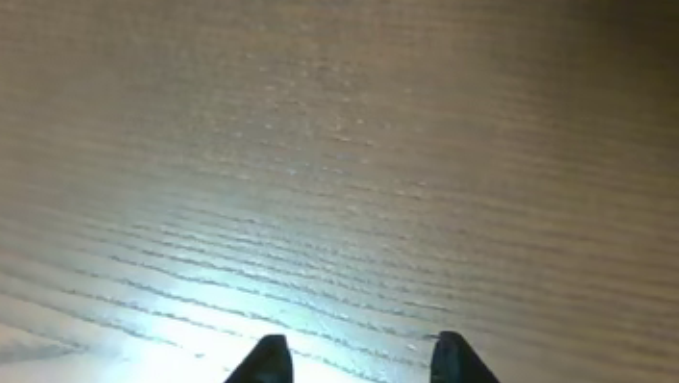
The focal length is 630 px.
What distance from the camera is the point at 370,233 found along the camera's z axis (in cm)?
24.3

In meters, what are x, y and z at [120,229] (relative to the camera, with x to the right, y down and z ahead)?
(-0.088, 0.015, 0.256)

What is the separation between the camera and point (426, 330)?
0.243 metres

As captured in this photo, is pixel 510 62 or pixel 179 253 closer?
pixel 510 62

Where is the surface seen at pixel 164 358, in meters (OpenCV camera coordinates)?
(-0.070, 0.067, 0.257)

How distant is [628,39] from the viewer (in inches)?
8.89

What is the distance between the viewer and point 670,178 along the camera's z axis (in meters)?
0.227

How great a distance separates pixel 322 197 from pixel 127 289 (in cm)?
8.8

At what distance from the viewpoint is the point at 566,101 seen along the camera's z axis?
23.0cm

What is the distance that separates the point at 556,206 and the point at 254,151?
0.387 ft

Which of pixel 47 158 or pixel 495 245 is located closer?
pixel 495 245

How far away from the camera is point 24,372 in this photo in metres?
0.265

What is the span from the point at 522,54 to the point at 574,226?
6.7 centimetres

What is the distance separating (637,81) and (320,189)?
12.6 cm

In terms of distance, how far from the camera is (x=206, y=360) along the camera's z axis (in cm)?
25.5

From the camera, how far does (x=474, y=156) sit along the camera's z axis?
0.236 meters

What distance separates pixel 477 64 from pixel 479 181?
45mm

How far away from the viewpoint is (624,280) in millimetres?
232

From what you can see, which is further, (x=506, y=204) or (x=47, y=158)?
(x=47, y=158)

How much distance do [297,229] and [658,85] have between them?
0.147 metres

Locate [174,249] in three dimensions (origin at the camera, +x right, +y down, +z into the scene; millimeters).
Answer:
(-66, 23, 254)
